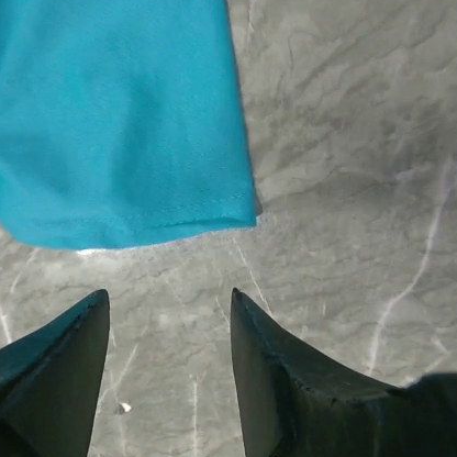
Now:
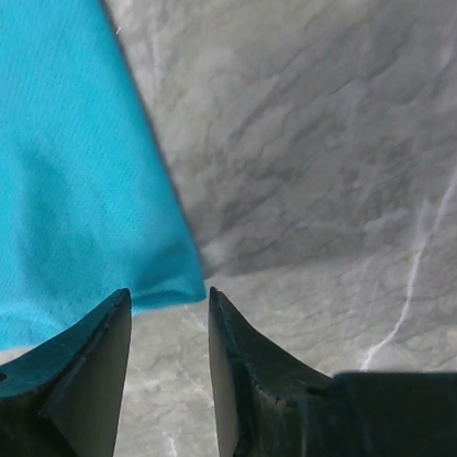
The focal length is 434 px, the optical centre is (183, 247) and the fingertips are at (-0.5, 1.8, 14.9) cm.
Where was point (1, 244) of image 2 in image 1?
[98, 156]
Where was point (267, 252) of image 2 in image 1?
[312, 192]
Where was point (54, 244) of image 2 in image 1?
[140, 162]
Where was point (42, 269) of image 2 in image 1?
[126, 181]
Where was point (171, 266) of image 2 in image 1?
[231, 196]
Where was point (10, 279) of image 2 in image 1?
[99, 186]
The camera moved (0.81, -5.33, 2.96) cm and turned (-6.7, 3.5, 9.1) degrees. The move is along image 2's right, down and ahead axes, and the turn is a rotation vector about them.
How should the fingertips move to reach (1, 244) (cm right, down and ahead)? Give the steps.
In image 1: (98, 156)
Lens distortion: small
Without the rotation = (98, 156) rotated by (6.7, -3.5, -9.1) degrees = (49, 117)
Shift in y = 117 - 244 = -127 px
Pixels from centre = 117 - 247 = -130 px
Depth = (focal length * move down - pixels from centre * move ahead) / shift = (434 * (-5.33) - (-130) * 2.96) / (-127) = (-2313.22 - (-384.8)) / (-127) = -1928.42 / (-127) = 15.2 cm
Right of the camera = (x - centre x) * depth / focal length = (1 - 183) * 15.2 / 434 = -6.4 cm
Down from the camera = (y - centre y) * depth / focal length = (244 - 247) * 15.2 / 434 = -0.1 cm
Offset = (right, down, depth) - fingertips = (-6.4, -0.1, 15.2) - (-0.5, 1.8, 14.9) = (-5.9, -1.9, 0.3) cm
Between the fingers? no
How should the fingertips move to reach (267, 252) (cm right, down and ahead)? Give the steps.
In image 1: (312, 192)
Lens distortion: small
Without the rotation = (312, 192) rotated by (6.7, -3.5, -9.1) degrees = (272, 123)
Shift in y = 123 - 252 = -129 px
Pixels from centre = 123 - 247 = -124 px
Depth = (focal length * move down - pixels from centre * move ahead) / shift = (434 * (-5.33) - (-124) * 2.96) / (-129) = (-2313.22 - (-367.04)) / (-129) = -1946.18 / (-129) = 15.1 cm
Right of the camera = (x - centre x) * depth / focal length = (267 - 183) * 15.1 / 434 = 2.9 cm
Down from the camera = (y - centre y) * depth / focal length = (252 - 247) * 15.1 / 434 = 0.2 cm
Offset = (right, down, depth) - fingertips = (2.9, 0.2, 15.1) - (-0.5, 1.8, 14.9) = (3.4, -1.6, 0.2) cm
Between the fingers? maybe
